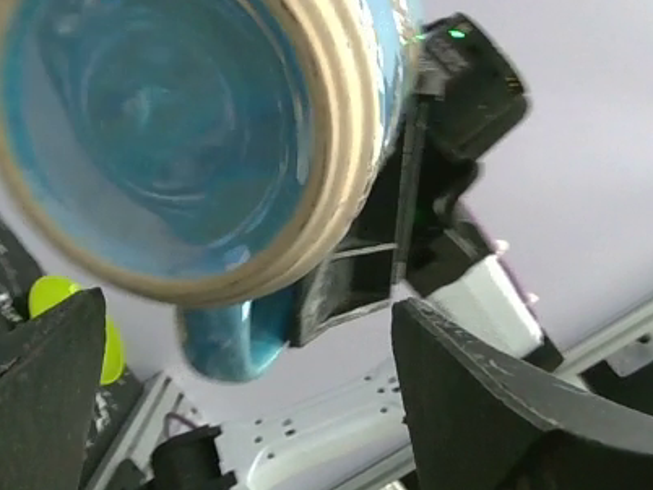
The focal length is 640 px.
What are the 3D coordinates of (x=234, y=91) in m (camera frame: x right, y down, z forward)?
(-0.018, -0.030, 0.122)

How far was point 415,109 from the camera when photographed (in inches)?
9.87

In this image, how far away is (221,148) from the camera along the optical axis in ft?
0.422

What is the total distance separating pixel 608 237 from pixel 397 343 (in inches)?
30.78

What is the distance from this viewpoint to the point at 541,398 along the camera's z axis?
0.296ft

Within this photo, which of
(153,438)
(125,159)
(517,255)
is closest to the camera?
(125,159)

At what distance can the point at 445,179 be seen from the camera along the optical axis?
0.358 meters

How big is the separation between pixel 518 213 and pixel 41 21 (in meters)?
0.782

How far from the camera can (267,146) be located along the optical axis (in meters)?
0.125

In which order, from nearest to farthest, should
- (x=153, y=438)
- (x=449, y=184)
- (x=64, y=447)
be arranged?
(x=64, y=447) < (x=449, y=184) < (x=153, y=438)

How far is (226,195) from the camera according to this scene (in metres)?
0.132

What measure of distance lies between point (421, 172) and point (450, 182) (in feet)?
0.056

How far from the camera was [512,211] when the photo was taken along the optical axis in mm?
841

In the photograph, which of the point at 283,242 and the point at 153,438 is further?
the point at 153,438

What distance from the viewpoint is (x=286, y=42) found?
111 mm

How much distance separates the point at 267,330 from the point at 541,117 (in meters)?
0.709

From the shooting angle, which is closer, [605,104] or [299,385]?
[605,104]

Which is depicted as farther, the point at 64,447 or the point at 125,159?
the point at 125,159

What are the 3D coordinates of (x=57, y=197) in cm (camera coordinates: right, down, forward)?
(-5.9, -1.1, 13.4)

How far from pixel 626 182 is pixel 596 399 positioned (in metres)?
0.820

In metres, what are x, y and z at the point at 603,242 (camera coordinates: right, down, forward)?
(0.353, -0.004, 0.852)

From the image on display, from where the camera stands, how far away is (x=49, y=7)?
11.8 centimetres

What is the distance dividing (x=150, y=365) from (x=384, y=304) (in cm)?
71.1
